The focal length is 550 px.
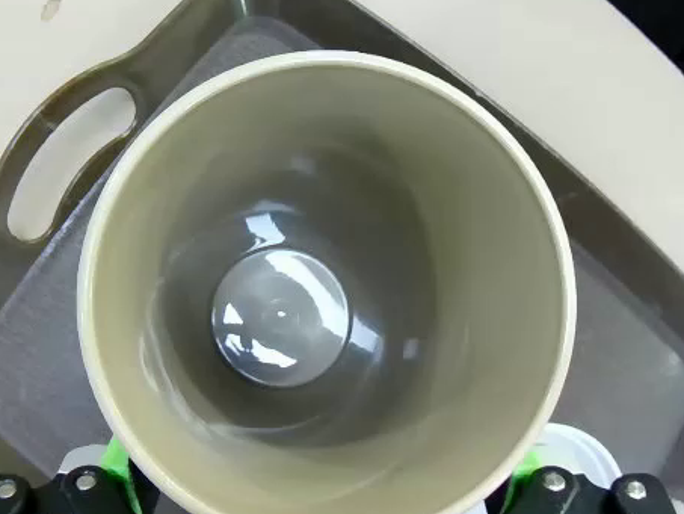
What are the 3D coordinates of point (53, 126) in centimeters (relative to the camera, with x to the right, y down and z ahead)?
(-12.6, -5.7, 21.2)

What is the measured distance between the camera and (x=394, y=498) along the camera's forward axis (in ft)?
0.306

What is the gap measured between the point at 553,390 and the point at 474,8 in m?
0.265

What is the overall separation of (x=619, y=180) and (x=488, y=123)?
0.246m

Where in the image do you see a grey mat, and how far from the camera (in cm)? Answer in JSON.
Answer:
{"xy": [29, 368], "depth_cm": 22.2}

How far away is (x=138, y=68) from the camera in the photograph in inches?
9.08

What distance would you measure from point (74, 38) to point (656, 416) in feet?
1.271

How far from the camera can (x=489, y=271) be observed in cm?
11.3

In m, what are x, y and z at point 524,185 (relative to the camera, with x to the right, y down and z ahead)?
(0.033, -0.012, 0.093)

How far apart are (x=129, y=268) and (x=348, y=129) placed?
52 mm

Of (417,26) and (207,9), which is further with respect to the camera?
(417,26)

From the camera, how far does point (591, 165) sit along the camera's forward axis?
0.290 m

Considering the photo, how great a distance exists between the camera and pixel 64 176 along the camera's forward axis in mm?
237

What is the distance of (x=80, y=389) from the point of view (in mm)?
226

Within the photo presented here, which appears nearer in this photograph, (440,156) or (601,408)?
(440,156)

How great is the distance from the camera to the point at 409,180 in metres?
0.121

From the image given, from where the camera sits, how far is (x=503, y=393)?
0.331 ft

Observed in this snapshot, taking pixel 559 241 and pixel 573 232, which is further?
pixel 573 232
